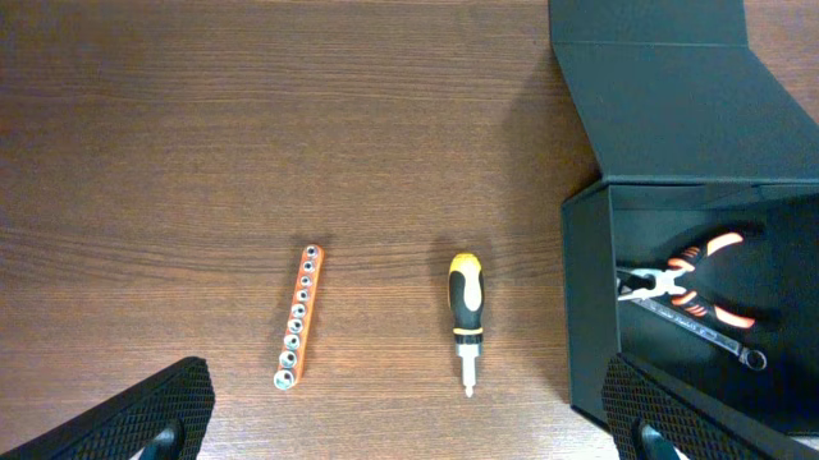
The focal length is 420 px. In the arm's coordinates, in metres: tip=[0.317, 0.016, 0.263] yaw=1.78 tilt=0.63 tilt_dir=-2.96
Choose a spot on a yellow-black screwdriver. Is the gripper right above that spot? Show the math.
Yellow-black screwdriver: at (465, 268)
Going straight down, the gripper lands at: (402, 324)
Gap right in the image ≈ 0.051 m
Gap up in the image ≈ 0.046 m
Image right, in the arm's axes = (cos(yaw), sin(yaw)) = (cos(1.78), sin(1.78)) = (-0.208, 0.978)
Image up, in the arm's axes = (-sin(yaw), cos(yaw)) = (-0.978, -0.208)
Move = gap right × image right + gap up × image up = 0.051 × (-0.208, 0.978) + 0.046 × (-0.978, -0.208) = (-0.056, 0.040) m
Target = tip + move = (0.317, 0.016) + (-0.056, 0.040) = (0.261, 0.056) m
Distance to move = √((-0.056)² + 0.040²) = 0.069 m
Lined up (within 0.02 m)? 0.069 ≥ 0.02, so no
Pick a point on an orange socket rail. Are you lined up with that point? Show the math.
Orange socket rail: at (294, 349)
Going straight down, the gripper lands at: (402, 324)
Gap right in the image ≈ -0.089 m
Gap up in the image ≈ -0.020 m
Image right, in the arm's axes = (cos(yaw), sin(yaw)) = (cos(1.78), sin(1.78)) = (-0.208, 0.978)
Image up, in the arm's axes = (-sin(yaw), cos(yaw)) = (-0.978, -0.208)
Move = gap right × image right + gap up × image up = -0.089 × (-0.208, 0.978) + (-0.020) × (-0.978, -0.208) = (0.038, -0.083) m
Target = tip + move = (0.317, 0.016) + (0.038, -0.083) = (0.355, -0.067) m
Distance to move = √(0.038² + (-0.083)²) = 0.091 m
Lined up (within 0.02 m)? 0.091 ≥ 0.02, so no
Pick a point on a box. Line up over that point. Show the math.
Box: at (704, 134)
Going straight down, the gripper lands at: (402, 324)
Gap right in the image ≈ 0.246 m
Gap up in the image ≈ 0.155 m
Image right, in the arm's axes = (cos(yaw), sin(yaw)) = (cos(1.78), sin(1.78)) = (-0.208, 0.978)
Image up, in the arm's axes = (-sin(yaw), cos(yaw)) = (-0.978, -0.208)
Move = gap right × image right + gap up × image up = 0.246 × (-0.208, 0.978) + 0.155 × (-0.978, -0.208) = (-0.203, 0.208) m
Target = tip + move = (0.317, 0.016) + (-0.203, 0.208) = (0.114, 0.224) m
Distance to move = √((-0.203)² + 0.208²) = 0.291 m
Already lined up (within 0.02 m)? 0.291 ≥ 0.02, so no
